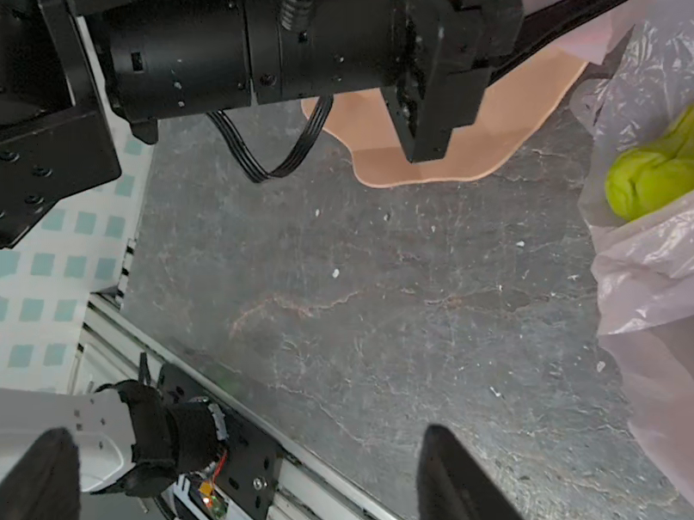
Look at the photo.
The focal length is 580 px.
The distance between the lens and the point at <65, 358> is 826 mm.
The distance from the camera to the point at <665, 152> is 370 mm.
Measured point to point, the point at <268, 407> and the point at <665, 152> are 408 mm apart.
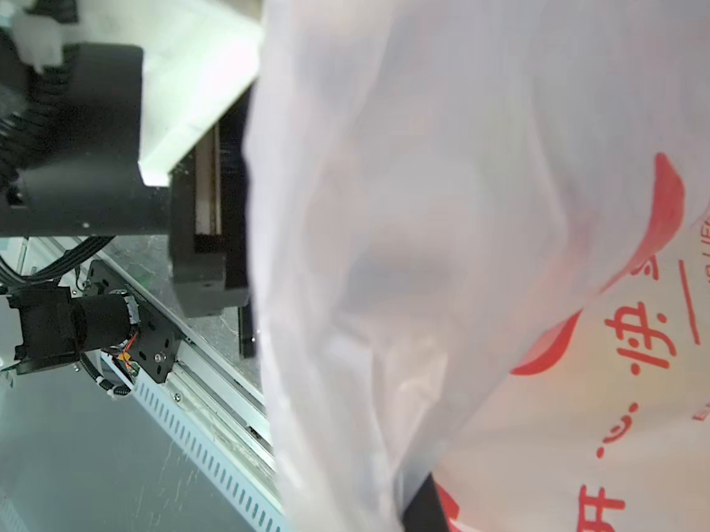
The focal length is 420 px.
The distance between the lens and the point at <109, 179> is 125 mm.
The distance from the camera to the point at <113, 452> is 622 mm.
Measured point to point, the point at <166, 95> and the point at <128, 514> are 652 mm apart.
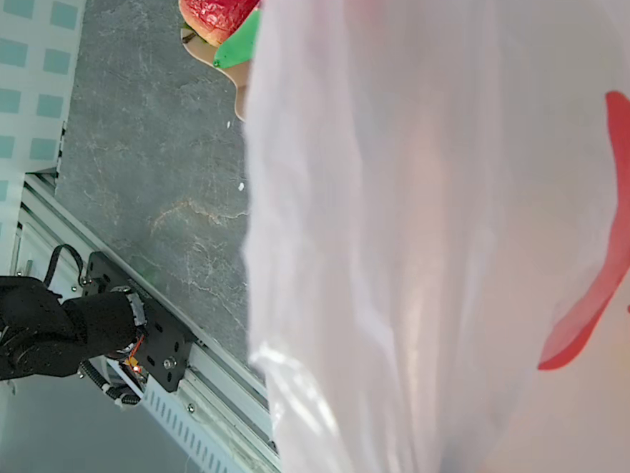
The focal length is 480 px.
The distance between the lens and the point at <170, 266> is 582 mm.
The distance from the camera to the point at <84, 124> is 689 mm.
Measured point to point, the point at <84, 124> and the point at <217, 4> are 377 mm apart.
